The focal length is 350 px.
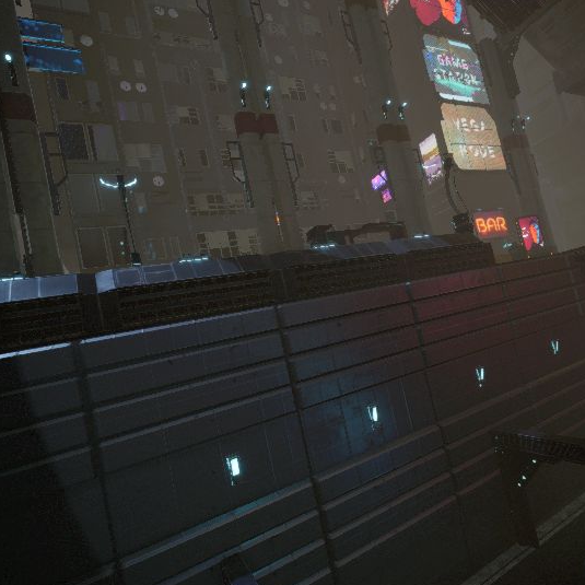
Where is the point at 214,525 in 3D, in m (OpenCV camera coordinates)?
(-2.27, 6.84, 9.84)

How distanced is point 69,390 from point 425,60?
39842 millimetres

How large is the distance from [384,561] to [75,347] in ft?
40.5

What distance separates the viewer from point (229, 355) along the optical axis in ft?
36.0

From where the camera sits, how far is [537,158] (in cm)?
5534

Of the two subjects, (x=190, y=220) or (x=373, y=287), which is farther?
(x=190, y=220)

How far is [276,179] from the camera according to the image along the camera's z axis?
18110 millimetres

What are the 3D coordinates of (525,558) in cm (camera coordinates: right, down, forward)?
(943, 1078, 1355)

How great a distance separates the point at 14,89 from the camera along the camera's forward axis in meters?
14.0

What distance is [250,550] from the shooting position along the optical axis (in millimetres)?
10045

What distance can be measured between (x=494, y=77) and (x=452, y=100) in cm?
663

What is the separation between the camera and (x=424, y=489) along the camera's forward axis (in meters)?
13.0

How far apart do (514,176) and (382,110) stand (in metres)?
12.9

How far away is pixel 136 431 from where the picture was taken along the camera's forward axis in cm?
966

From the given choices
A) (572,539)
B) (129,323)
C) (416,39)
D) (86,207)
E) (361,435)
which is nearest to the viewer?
(129,323)

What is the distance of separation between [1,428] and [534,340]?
21607 mm

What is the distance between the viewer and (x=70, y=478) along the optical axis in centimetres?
866

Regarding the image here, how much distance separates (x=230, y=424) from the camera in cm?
1055

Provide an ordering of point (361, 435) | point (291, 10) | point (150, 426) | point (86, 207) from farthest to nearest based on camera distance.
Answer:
point (291, 10) > point (86, 207) > point (361, 435) > point (150, 426)

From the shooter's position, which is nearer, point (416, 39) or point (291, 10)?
point (291, 10)

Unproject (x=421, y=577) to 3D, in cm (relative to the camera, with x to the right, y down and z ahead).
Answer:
(482, 1068, 1244)

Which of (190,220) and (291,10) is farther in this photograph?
(291,10)

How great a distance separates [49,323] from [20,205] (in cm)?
692
